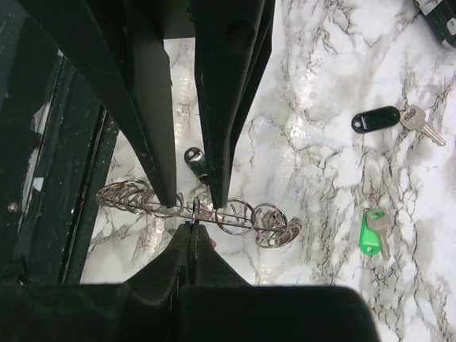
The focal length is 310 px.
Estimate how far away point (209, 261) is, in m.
0.10
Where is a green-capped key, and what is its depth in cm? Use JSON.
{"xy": [369, 239], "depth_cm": 32.3}
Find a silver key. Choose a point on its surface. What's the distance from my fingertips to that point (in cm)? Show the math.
Where the fingertips would meet: pixel (193, 231), depth: about 14.9 cm
Silver key: pixel (413, 117), depth: about 32.1 cm
Ahead = object depth - fingertip depth = 32.1 - 14.9 = 17.2 cm
Right of the fingertips: about 22.4 cm
Down from the fingertips: about -9.6 cm
Distance = sqrt(ahead^2 + right^2 + down^2) = sqrt(17.2^2 + 22.4^2 + (-9.6)^2) = 29.8 cm
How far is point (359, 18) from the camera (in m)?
0.33
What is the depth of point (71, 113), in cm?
36.6
